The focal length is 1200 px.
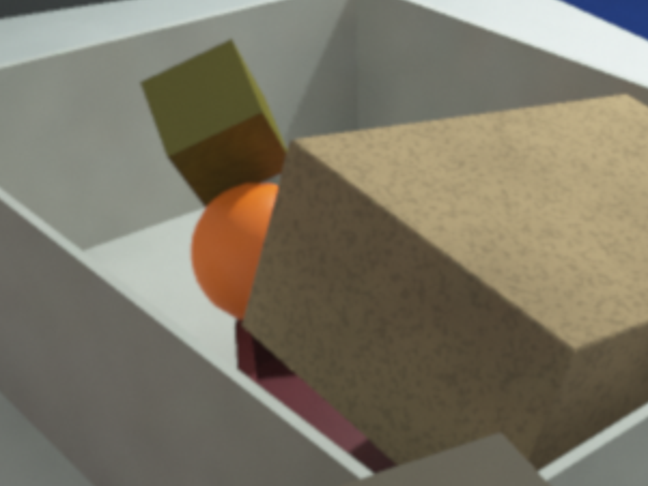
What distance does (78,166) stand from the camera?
668mm

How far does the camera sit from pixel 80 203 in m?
0.678

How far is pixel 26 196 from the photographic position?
655 mm

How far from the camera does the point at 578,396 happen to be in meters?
0.370

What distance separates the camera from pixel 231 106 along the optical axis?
52.9 centimetres
